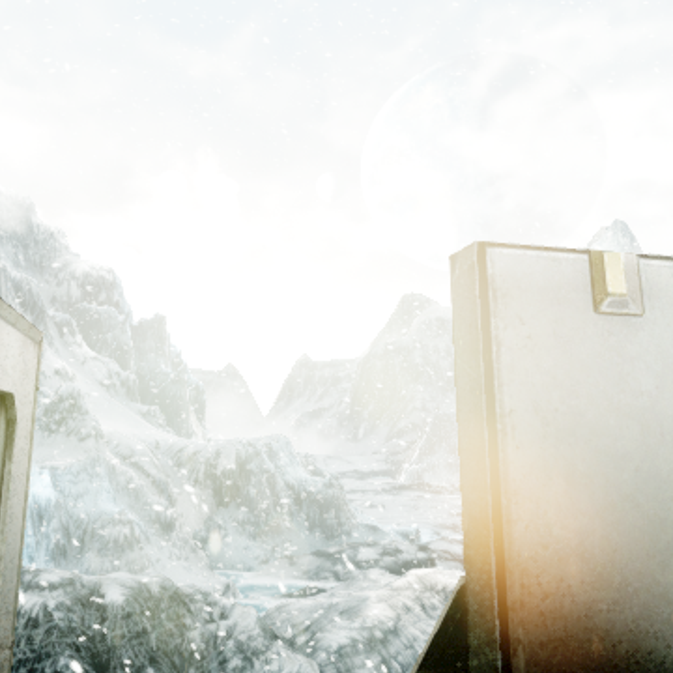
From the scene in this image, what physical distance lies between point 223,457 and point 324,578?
26.2ft

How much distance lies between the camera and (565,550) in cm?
141

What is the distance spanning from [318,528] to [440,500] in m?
22.2

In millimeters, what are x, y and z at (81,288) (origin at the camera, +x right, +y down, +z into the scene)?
(-20006, -3755, 45139)

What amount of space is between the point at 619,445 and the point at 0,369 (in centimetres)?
198

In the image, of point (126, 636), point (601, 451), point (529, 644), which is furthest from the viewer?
point (126, 636)

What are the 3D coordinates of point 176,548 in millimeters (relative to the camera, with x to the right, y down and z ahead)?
(-6076, 7917, 22540)

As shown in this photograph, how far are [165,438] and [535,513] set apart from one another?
32.2 metres

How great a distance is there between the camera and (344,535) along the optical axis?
2864 centimetres

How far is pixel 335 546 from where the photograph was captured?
26538mm

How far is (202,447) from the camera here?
3007 centimetres

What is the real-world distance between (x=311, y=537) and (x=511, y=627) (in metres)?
28.2

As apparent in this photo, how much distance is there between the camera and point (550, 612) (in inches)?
54.4

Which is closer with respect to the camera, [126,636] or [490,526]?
[490,526]

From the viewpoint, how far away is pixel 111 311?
44320 mm

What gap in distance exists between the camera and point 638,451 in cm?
151

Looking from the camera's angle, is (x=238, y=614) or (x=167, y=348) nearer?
(x=238, y=614)

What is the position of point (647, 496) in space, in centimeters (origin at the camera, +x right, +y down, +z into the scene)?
(73, 37, 150)

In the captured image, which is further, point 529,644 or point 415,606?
point 415,606

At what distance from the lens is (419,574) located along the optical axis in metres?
18.1

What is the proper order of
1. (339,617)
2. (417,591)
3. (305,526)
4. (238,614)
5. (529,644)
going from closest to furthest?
1. (529,644)
2. (238,614)
3. (339,617)
4. (417,591)
5. (305,526)

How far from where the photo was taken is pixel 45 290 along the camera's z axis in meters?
44.1

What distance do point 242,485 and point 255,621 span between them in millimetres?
15749
